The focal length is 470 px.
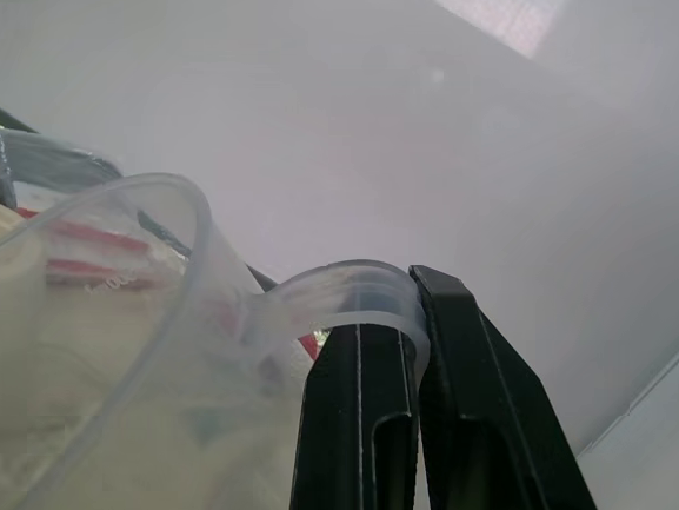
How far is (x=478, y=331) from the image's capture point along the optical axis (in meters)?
0.073

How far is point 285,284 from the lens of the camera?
9.0cm

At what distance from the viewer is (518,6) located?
1.718 ft

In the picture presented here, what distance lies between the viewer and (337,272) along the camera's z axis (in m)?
0.085

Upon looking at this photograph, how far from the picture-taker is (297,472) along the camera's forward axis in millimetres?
58

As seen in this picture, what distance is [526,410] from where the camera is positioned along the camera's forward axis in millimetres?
63

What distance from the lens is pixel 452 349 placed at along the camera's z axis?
0.069 metres

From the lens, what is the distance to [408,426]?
0.061 meters

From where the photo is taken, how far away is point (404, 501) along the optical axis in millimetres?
65
